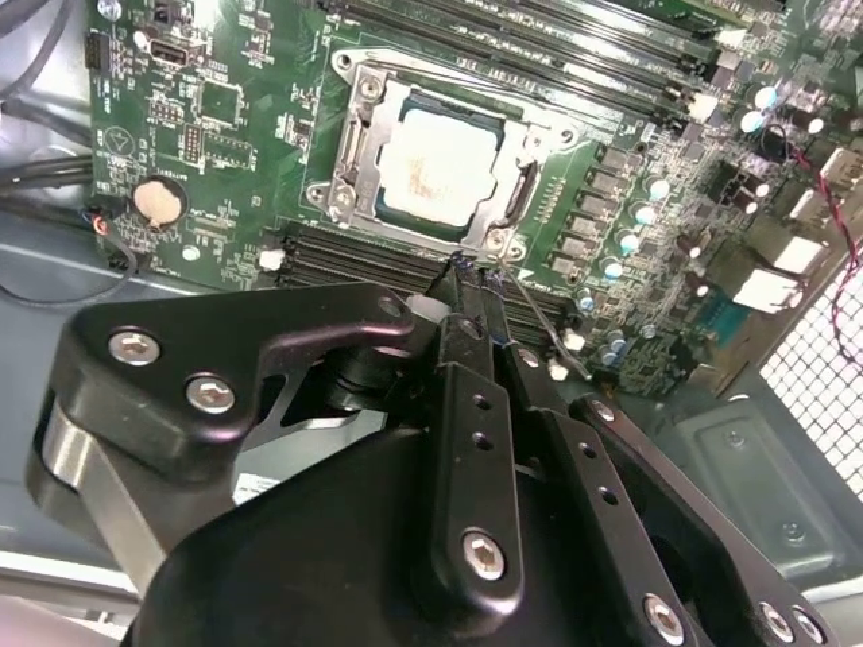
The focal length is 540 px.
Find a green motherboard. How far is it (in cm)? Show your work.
Position in the image: (598, 144)
Opposite edges: (96, 197), (846, 197)
Span in pixels = 846 - 96 = 750 px
Actual span ~ 31.9 cm
Distance = focal length * actual span / span in pixels = 540 * 31.9 / 750 = 23.0 cm
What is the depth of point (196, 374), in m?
0.071
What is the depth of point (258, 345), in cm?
8.2
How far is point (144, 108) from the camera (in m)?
0.216
